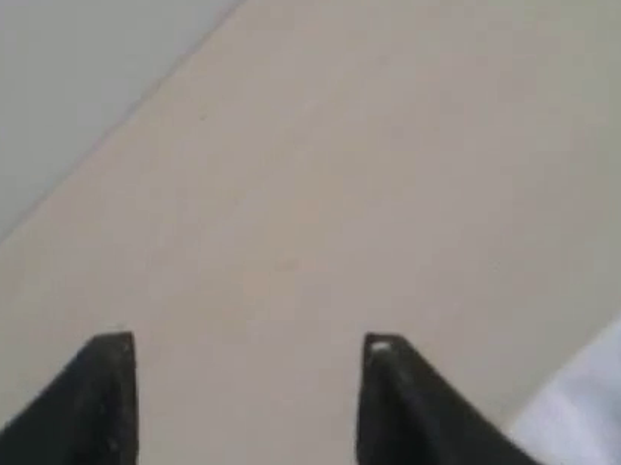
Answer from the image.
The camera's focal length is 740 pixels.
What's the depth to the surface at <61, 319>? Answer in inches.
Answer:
About 14 in.
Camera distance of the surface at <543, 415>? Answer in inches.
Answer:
Somewhere near 8 in.
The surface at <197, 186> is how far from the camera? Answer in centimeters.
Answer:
The camera is 33 cm from the surface at <197, 186>.
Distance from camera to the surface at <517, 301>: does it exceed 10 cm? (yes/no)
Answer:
Yes.
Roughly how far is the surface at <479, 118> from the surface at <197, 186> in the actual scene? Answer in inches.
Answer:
It comes to 5 in.
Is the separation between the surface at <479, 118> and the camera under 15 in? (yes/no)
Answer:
Yes.
